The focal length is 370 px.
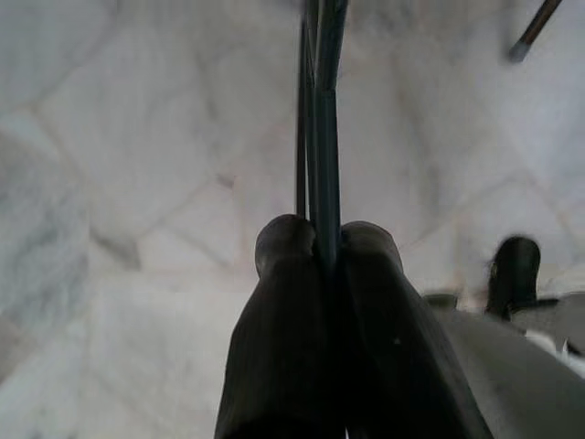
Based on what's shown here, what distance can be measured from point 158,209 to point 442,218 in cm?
49.0

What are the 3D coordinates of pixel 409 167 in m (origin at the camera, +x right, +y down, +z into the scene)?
(0.188, -0.086, 0.613)

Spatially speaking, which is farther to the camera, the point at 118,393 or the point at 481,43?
the point at 118,393

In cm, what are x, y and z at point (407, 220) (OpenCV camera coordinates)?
(18.5, 0.2, 62.0)

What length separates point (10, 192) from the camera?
0.680 m

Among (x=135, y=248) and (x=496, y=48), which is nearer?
(x=496, y=48)

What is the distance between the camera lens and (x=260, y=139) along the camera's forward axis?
63.0 centimetres

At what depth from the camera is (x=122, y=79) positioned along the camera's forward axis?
0.646 metres

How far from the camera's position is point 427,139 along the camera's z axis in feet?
1.995

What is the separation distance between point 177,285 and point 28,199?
0.321 m

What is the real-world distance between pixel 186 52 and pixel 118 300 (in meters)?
0.459

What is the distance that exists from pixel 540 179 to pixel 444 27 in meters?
0.291

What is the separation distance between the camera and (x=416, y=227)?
0.620m

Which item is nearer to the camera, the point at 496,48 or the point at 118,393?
the point at 496,48

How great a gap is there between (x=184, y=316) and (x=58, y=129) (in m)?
0.408

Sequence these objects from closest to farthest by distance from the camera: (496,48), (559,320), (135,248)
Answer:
1. (559,320)
2. (496,48)
3. (135,248)

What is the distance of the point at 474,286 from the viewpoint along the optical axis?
0.619 meters

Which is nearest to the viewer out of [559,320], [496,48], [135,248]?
[559,320]

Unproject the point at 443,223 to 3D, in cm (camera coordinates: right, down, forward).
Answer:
(24.5, 0.7, 61.6)

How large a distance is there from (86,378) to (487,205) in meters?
0.792

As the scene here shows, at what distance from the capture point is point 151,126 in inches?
25.45

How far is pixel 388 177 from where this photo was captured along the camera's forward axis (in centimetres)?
61.7

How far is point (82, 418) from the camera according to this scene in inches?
27.91
